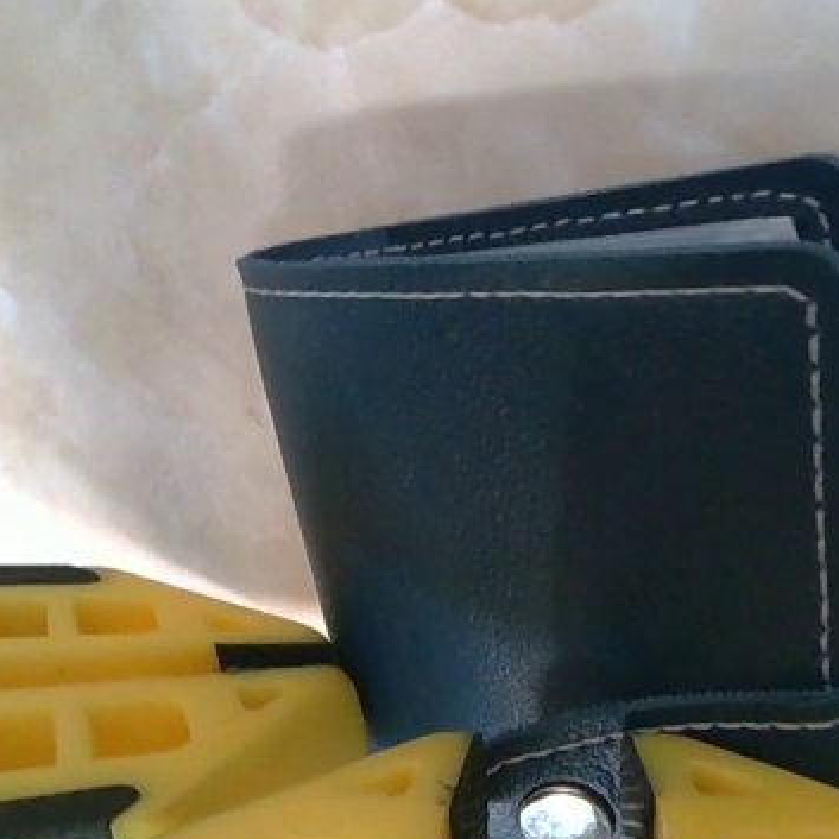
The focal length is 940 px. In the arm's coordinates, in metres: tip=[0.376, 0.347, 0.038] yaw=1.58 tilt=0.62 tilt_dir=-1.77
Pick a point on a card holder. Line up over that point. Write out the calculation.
Card holder: at (550, 490)
Spot straight below the gripper: (555, 779)
Offset right in the picture ~ -0.005 m
Offset up in the picture ~ 0.028 m
Picture right, in the arm's axes = (cos(yaw), sin(yaw)) = (cos(1.58), sin(1.58)) = (-0.009, 1.000)
Picture up, in the arm's axes = (-sin(yaw), cos(yaw)) = (-1.000, -0.009)
Move = offset right * picture right + offset up * picture up = -0.005 * (-0.009, 1.000) + 0.028 * (-1.000, -0.009) = (-0.028, -0.005) m
Goal = tip + move = (0.376, 0.347) + (-0.028, -0.005) = (0.348, 0.342) m
Distance to move = sqrt((-0.028)**2 + (-0.005)**2) = 0.028 m
Lined up to begin with (within 0.02 m)? 0.028 >= 0.02, so no
